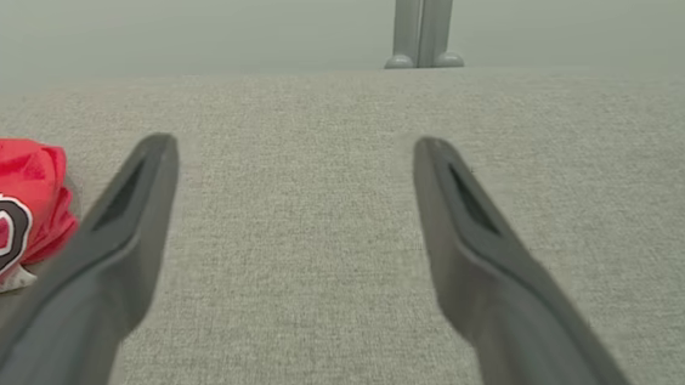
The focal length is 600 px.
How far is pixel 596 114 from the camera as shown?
399mm

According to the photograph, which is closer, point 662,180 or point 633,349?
point 633,349

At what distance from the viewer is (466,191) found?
0.311ft

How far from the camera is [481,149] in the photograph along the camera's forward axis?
1.177 ft

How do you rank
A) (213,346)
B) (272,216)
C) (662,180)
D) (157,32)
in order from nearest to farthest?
(213,346) < (272,216) < (662,180) < (157,32)

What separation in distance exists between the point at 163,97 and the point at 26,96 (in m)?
0.114

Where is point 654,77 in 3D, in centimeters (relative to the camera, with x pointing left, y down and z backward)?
(-22.8, -8.6, -45.2)

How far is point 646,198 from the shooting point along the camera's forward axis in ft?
1.057

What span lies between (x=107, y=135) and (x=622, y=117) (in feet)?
1.096

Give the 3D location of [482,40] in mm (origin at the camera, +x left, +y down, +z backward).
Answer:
(-189, -207, -806)

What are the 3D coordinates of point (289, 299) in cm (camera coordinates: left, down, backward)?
(2.3, 4.6, -26.5)

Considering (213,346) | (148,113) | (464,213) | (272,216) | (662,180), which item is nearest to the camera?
(464,213)

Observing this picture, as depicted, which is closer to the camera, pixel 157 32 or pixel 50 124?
pixel 50 124

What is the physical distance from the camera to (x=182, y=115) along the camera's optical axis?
15.53 inches

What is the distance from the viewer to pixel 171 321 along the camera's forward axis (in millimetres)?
254

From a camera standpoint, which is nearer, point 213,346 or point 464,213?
point 464,213

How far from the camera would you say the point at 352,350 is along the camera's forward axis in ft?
0.805

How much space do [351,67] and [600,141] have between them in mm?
481

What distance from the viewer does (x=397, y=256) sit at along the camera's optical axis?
0.285 meters

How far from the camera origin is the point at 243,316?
0.257 meters

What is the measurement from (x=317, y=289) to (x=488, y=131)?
169mm

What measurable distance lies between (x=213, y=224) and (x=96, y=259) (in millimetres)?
230

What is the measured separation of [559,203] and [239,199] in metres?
0.165
